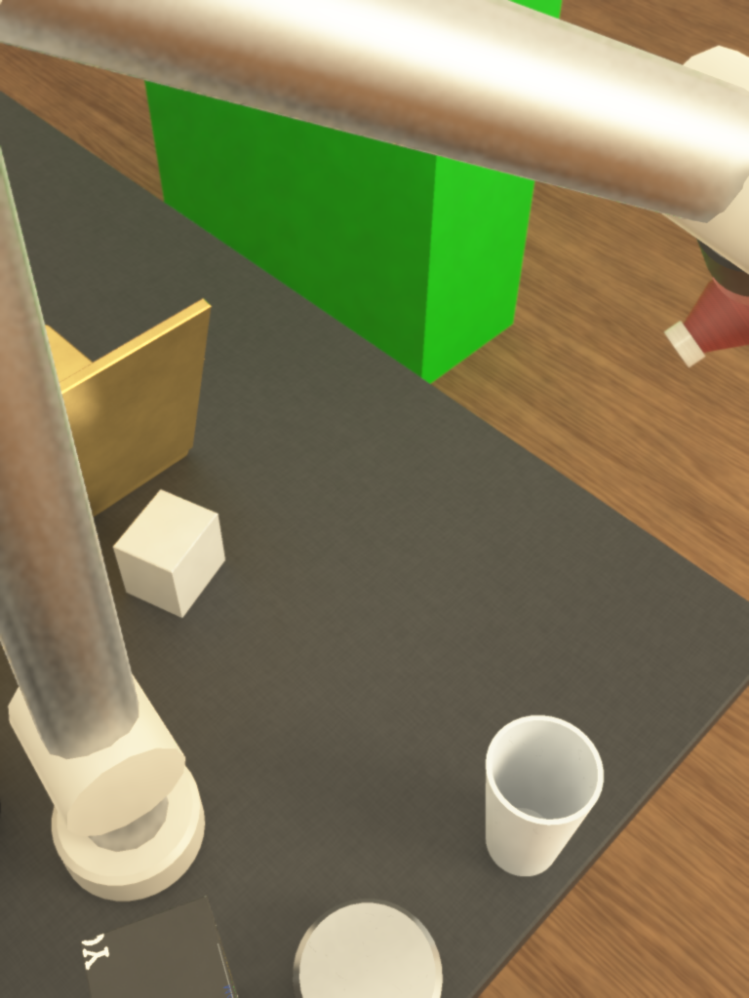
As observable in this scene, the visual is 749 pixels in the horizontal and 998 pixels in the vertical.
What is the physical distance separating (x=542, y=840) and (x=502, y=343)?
1.397 meters

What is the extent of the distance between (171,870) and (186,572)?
211 mm

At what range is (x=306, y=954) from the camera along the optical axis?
0.605m

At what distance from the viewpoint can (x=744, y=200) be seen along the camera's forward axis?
1.346 ft

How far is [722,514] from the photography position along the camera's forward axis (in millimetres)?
1668

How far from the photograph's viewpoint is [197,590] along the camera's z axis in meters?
0.795

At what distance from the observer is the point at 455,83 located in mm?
331

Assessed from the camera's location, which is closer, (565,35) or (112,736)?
(565,35)

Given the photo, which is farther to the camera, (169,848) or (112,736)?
(169,848)

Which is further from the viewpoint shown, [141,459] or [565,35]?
[141,459]

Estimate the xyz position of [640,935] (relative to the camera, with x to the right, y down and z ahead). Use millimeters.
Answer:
(315, 517, 1258)

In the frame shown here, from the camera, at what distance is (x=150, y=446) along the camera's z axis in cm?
82.5

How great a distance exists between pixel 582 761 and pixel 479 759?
11.2 centimetres

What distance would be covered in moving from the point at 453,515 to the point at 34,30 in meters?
0.613

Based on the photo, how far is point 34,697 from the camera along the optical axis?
1.656ft

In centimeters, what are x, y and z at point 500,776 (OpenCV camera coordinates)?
(7.8, 17.0, 65.2)

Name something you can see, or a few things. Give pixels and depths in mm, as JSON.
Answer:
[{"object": "box", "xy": [170, 553], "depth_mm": 754}]

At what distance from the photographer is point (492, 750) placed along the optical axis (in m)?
0.609
